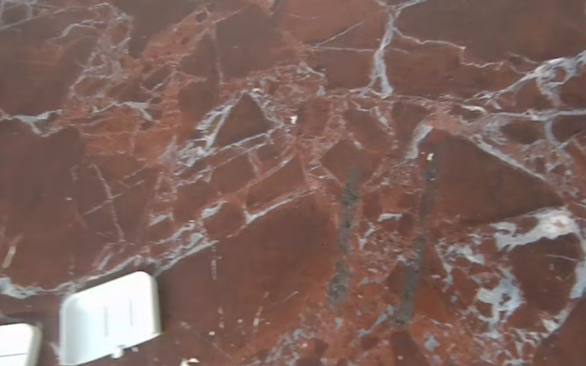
<question>How far from the camera would you say the point at x=457, y=161 is in cm? Number only.</question>
<answer>27.9</answer>
<question>In this picture, how far from the camera is the point at x=9, y=216 in cm? Number only.</question>
<answer>34.1</answer>
<question>What's farther from the viewpoint: the point at x=36, y=199 or the point at x=402, y=242?</question>
<answer>point at x=36, y=199</answer>
<question>I want to know how far the point at x=19, y=290 is from the point at x=241, y=220. Use cm. Number only.</question>
<answer>14.9</answer>
<question>What's the distance from my viewpoint to the point at x=558, y=95 in cm? Number only.</question>
<answer>27.9</answer>
<question>Would you say the point at x=241, y=220 sits under 20 cm away from the camera? True or false?</question>
<answer>False</answer>
<question>Range to the point at x=19, y=290 in cm? Number only.</question>
<answer>31.7</answer>
